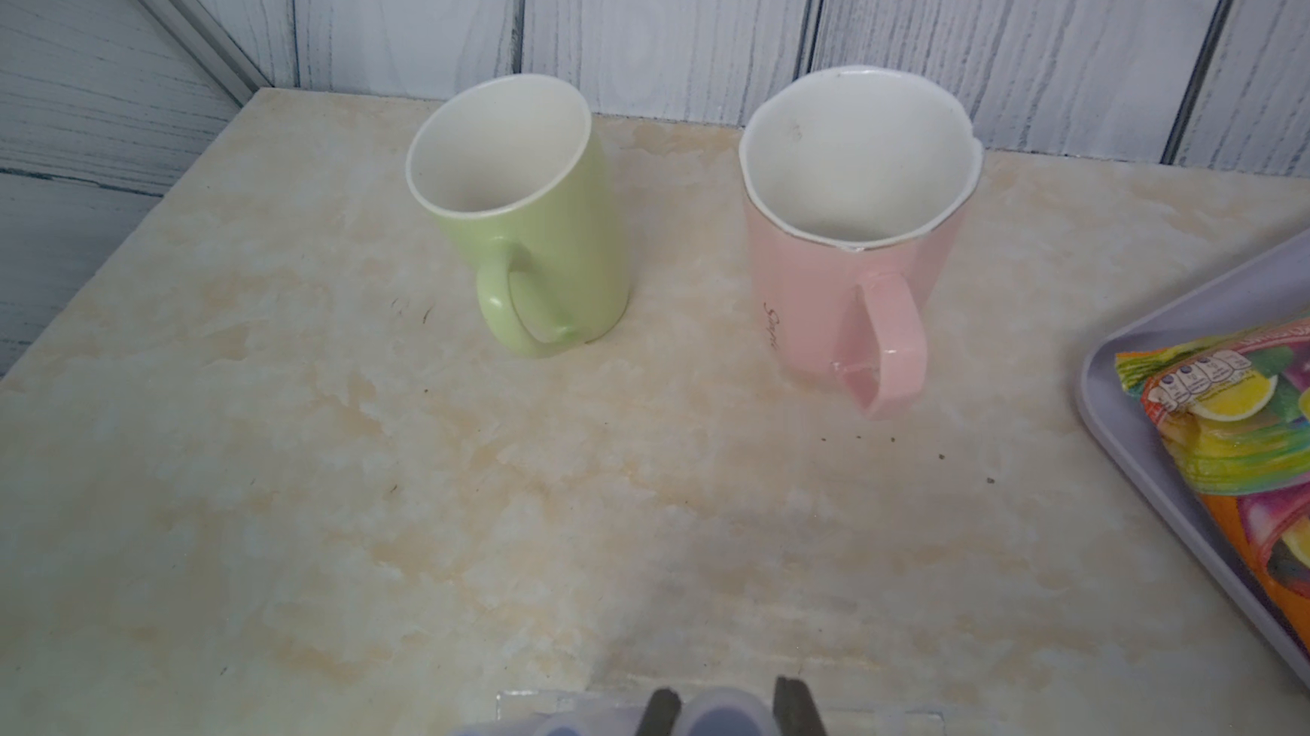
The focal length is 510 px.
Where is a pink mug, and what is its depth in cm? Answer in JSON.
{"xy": [860, 154], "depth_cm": 20.8}
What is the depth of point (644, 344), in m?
0.284
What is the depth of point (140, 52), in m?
0.391
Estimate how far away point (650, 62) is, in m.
0.347
